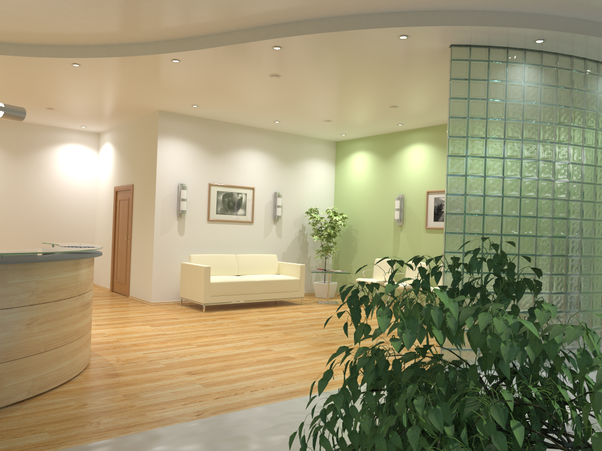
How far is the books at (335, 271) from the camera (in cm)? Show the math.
Endpoints: (326, 272), (348, 272)
Physical size ~ 42.9 cm
Size in the image = 348 - 326 = 22 px
Focal length ~ 520 px
Distance from the camera = focal length * physical size / size in the image = 520 * 42.9 / 22 = 1014.0 cm
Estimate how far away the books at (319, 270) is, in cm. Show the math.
Endpoints: (311, 270), (330, 270)
Physical size ~ 36.9 cm
Size in the image = 330 - 311 = 19 px
Distance from the camera = focal length * physical size / size in the image = 520 * 36.9 / 19 = 1009.9 cm
